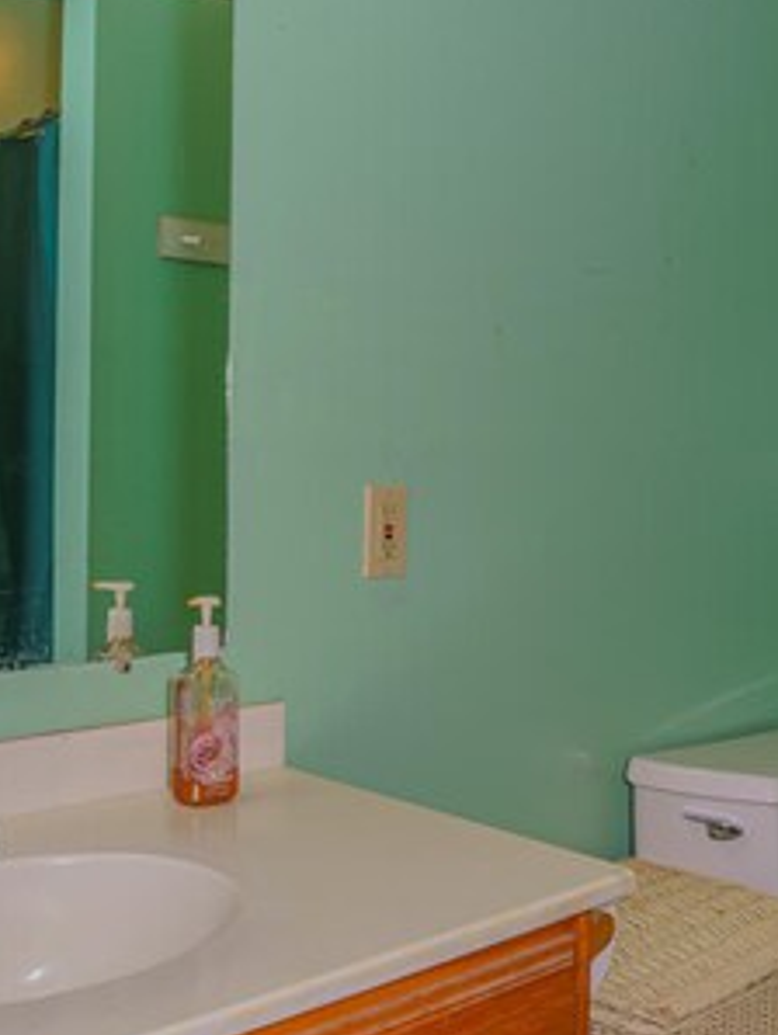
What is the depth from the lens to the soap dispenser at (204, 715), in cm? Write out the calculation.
Edges: (204, 596), (204, 808)
Actual span parallel to the image plane ≈ 22.6 cm
Span in the image = 808 - 596 = 212 px
Focal length ≈ 1390 px
Depth = focal length · actual span / span in the image = 1390 · 22.6 / 212 = 148.2 cm
